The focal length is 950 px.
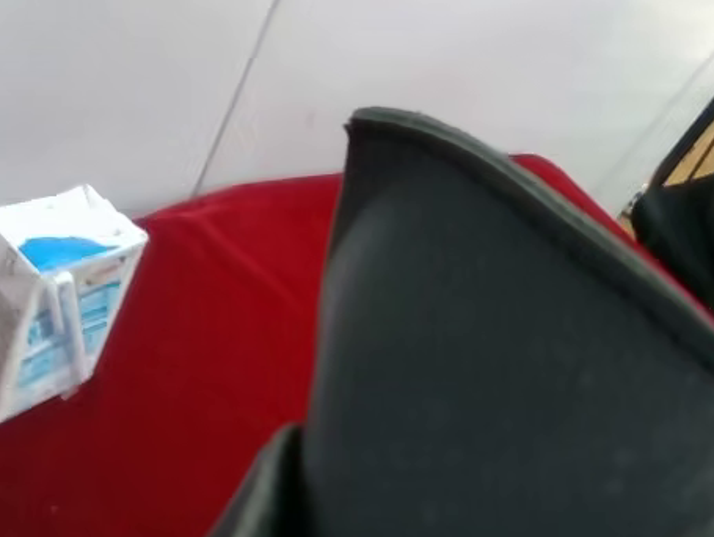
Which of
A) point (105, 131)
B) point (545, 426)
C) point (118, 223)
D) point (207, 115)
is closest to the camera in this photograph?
point (545, 426)

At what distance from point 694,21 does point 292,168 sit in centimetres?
57.9

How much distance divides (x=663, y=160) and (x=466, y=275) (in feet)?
4.500

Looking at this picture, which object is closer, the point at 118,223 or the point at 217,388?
the point at 118,223

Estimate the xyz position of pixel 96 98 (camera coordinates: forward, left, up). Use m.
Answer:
(0.553, 0.149, 0.097)

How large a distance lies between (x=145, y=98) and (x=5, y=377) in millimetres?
213

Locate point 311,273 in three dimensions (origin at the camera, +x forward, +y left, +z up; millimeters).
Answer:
(666, 32, -4)

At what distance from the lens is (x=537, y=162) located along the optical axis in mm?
992

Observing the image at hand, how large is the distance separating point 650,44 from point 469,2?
1.249ft

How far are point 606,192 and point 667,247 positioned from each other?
0.120 metres

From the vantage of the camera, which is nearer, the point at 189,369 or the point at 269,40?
the point at 189,369

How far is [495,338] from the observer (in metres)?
0.087

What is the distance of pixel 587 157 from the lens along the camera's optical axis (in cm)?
117.7

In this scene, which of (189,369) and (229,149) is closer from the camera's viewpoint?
(189,369)

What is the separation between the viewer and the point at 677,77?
1.178 m

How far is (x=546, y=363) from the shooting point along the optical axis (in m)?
0.083

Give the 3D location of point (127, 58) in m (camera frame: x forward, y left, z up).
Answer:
(0.547, 0.129, 0.118)

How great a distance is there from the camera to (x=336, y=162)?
2.585 feet

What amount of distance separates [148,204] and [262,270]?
3.63 inches

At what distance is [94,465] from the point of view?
46.9 cm

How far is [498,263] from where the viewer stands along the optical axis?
0.089 meters

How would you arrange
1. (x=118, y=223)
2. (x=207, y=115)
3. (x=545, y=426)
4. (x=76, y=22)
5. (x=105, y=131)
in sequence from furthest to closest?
(x=207, y=115), (x=105, y=131), (x=76, y=22), (x=118, y=223), (x=545, y=426)

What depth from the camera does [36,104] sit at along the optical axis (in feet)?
1.732
